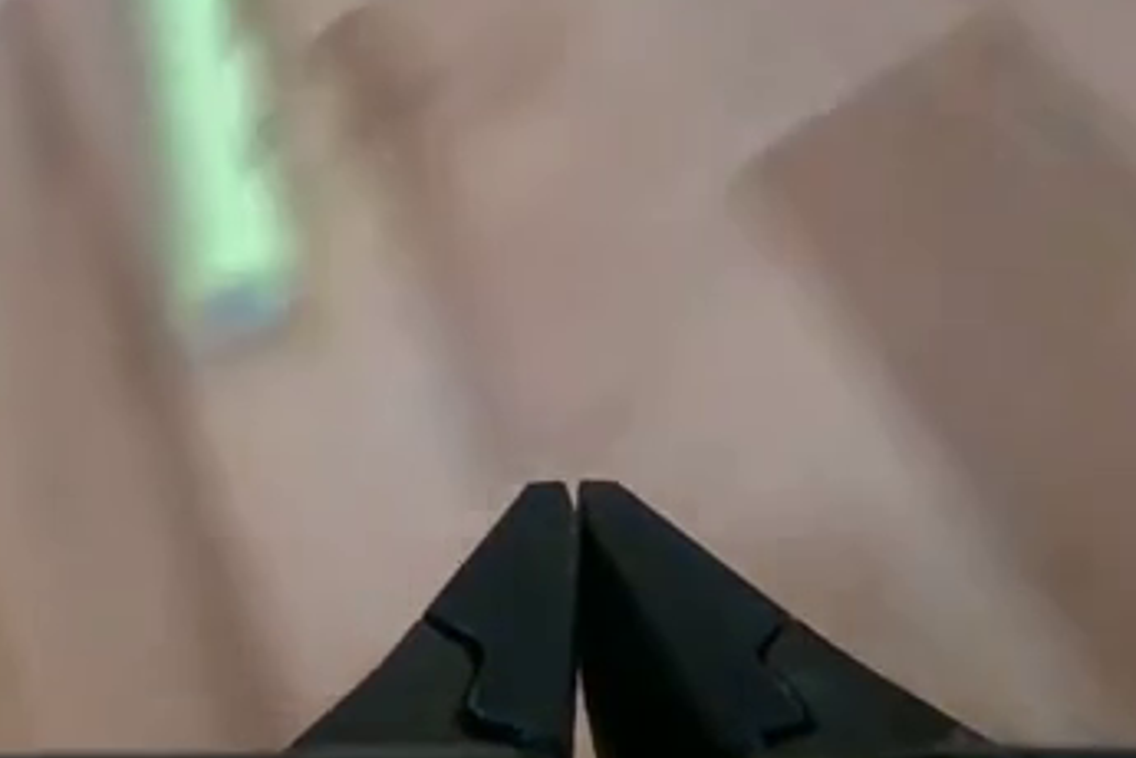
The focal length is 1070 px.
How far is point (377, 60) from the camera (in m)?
0.17
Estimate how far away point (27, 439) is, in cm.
18.1
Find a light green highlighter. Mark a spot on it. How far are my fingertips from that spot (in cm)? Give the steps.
Where the fingertips would meet: pixel (585, 520), depth ≈ 10.9 cm
Light green highlighter: pixel (238, 252), depth ≈ 15.4 cm
Forward = object depth − fingertip depth = 15.4 − 10.9 = 4.5 cm
Right of the fingertips ≈ -4.6 cm
Down from the fingertips ≈ -3.1 cm
Straight-line distance = √(forward² + right² + down²) = √(4.5² + (-4.6)² + (-3.1)²) = 7.1 cm
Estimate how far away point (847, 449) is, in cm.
12.9
